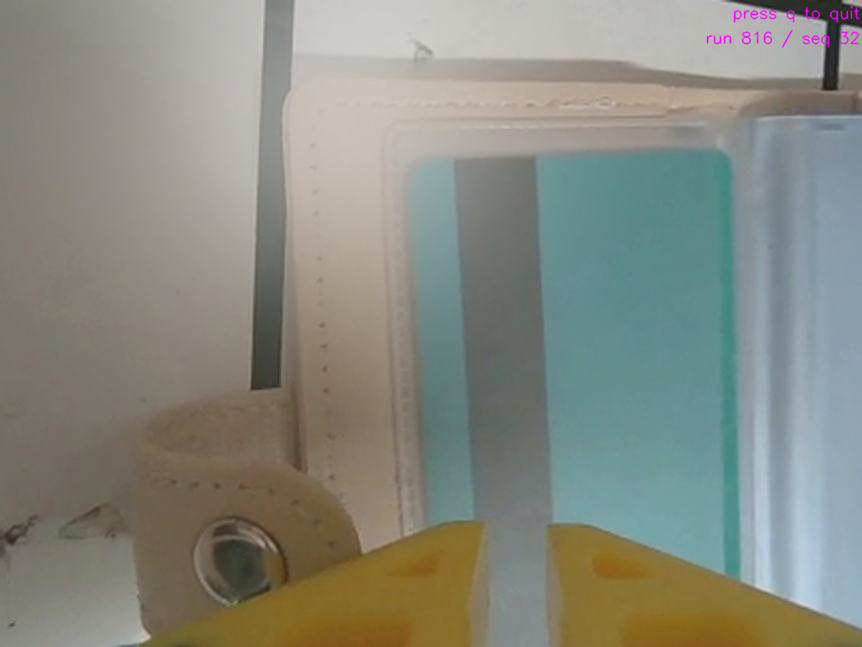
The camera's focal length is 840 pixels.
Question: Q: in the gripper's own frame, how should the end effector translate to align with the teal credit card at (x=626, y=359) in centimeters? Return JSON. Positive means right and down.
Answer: {"right_cm": 1.7, "down_cm": -0.1}

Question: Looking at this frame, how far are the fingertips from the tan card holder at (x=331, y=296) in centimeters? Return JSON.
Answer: {"value_cm": 4.2}

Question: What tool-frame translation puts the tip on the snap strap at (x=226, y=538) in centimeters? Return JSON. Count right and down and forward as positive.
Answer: {"right_cm": -3.0, "down_cm": -0.9, "forward_cm": -0.6}

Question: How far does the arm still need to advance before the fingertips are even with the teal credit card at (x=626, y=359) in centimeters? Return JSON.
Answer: {"value_cm": 3.9}

